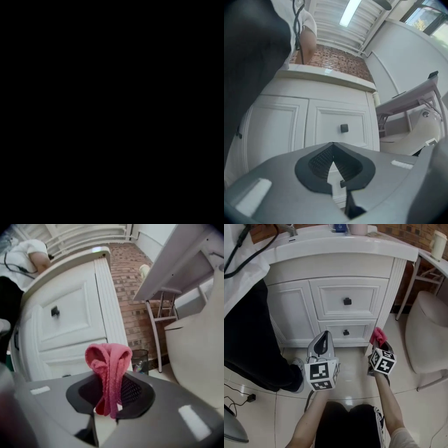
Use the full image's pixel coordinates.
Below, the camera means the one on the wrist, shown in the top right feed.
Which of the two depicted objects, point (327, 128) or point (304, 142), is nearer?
point (304, 142)

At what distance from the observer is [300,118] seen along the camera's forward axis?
207 millimetres

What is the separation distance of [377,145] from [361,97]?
0.254m

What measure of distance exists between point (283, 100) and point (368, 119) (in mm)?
374

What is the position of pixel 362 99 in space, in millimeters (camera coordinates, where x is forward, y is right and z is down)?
(324, 139, -64)

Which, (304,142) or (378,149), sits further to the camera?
(378,149)

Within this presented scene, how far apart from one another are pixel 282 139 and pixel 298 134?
0.059 meters

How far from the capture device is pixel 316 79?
0.857 ft

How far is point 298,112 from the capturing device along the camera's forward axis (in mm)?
210

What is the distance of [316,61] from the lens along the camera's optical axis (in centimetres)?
95.1

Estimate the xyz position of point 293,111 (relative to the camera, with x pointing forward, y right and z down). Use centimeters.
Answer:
(20.6, -14.7, -0.4)

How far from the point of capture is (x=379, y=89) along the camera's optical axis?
120.8 centimetres

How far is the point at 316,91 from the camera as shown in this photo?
253 millimetres

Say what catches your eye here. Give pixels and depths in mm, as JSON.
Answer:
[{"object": "cabinet", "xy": [324, 123], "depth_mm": 232}]

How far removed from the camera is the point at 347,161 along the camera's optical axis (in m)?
0.072

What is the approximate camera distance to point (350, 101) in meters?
0.294

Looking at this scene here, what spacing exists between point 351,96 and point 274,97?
12.87 inches

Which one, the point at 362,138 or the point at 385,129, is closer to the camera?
the point at 362,138
